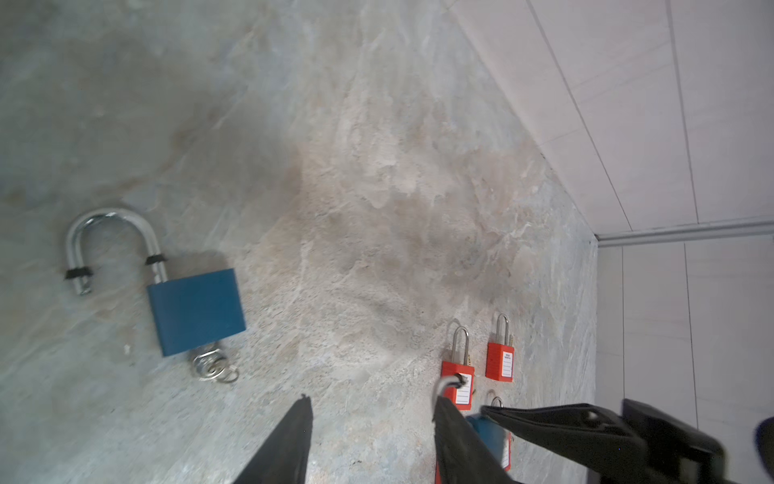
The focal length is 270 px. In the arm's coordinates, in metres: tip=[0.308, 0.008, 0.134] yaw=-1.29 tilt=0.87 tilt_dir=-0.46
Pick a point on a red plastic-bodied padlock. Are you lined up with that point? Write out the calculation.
Red plastic-bodied padlock: pixel (460, 394)
Spot straight below the gripper: (256, 355)
Gap right in the picture ~ 0.218 m
Gap up in the picture ~ -0.065 m
Picture right, in the arm's axes = (cos(yaw), sin(yaw)) = (cos(-1.29), sin(-1.29)) = (0.277, -0.961)
Picture up, in the arm's axes = (-sin(yaw), cos(yaw)) = (0.961, 0.277)
Move = gap right * picture right + gap up * picture up = 0.218 * (0.277, -0.961) + (-0.065) * (0.961, 0.277) = (-0.002, -0.228) m
Goal = tip + move = (0.308, 0.008) + (-0.002, -0.228) = (0.306, -0.220) m
Length of the move = sqrt((-0.002)**2 + (-0.228)**2) = 0.228 m
Lined up (within 0.02 m)? 0.228 >= 0.02, so no
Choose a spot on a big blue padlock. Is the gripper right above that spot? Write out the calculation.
Big blue padlock: pixel (194, 305)
Spot straight below the gripper: (256, 355)
Gap right in the picture ~ -0.041 m
Gap up in the picture ~ 0.034 m
Picture right, in the arm's axes = (cos(yaw), sin(yaw)) = (cos(-1.29), sin(-1.29)) = (0.277, -0.961)
Picture up, in the arm's axes = (-sin(yaw), cos(yaw)) = (0.961, 0.277)
Move = gap right * picture right + gap up * picture up = -0.041 * (0.277, -0.961) + 0.034 * (0.961, 0.277) = (0.021, 0.049) m
Goal = tip + move = (0.308, 0.008) + (0.021, 0.049) = (0.329, 0.057) m
Length of the move = sqrt(0.021**2 + 0.049**2) = 0.053 m
Lined up (within 0.02 m)? 0.053 >= 0.02, so no
